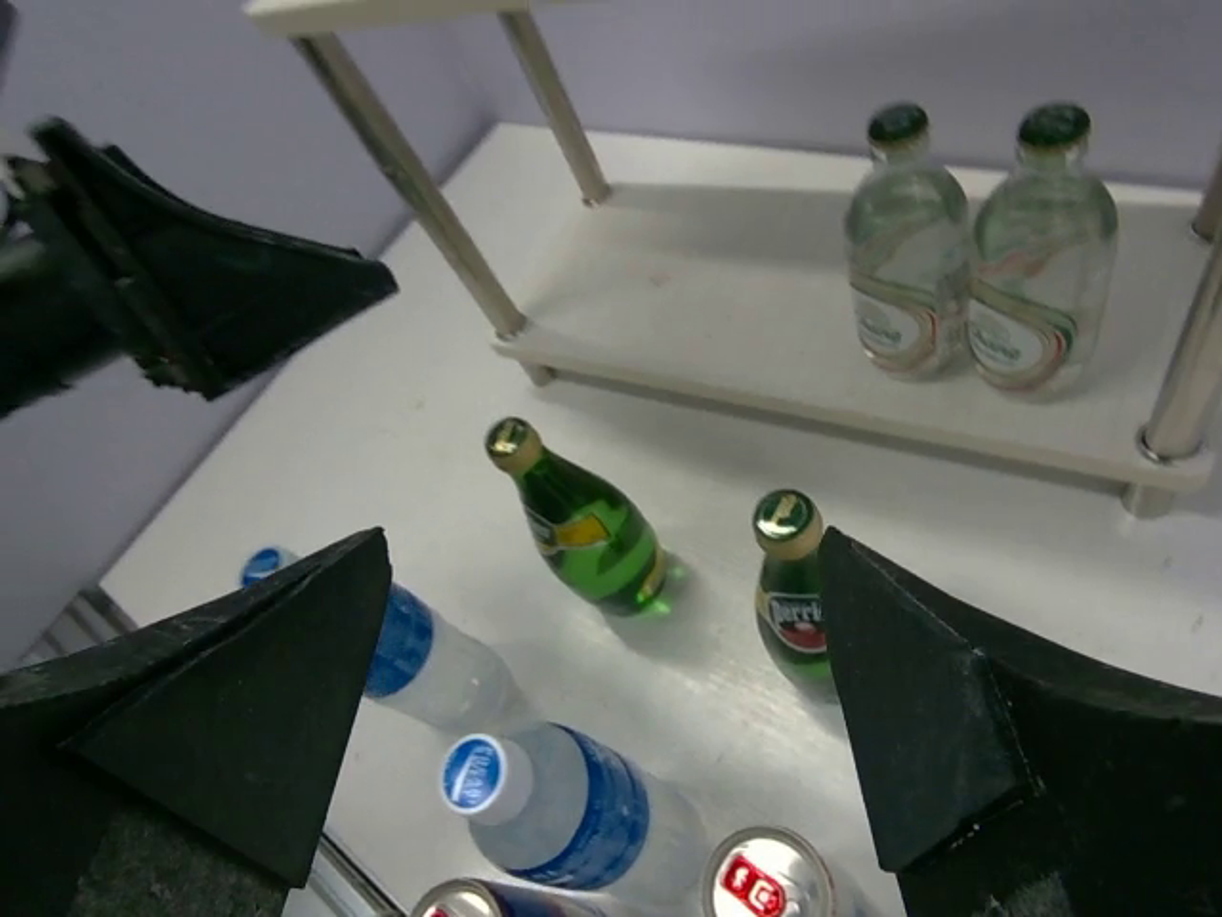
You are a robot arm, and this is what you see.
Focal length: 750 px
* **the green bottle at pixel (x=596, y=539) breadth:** 56 millimetres.
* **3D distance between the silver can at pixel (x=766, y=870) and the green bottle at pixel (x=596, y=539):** 200 millimetres.
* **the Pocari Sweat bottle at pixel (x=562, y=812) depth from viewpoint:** 297 millimetres.
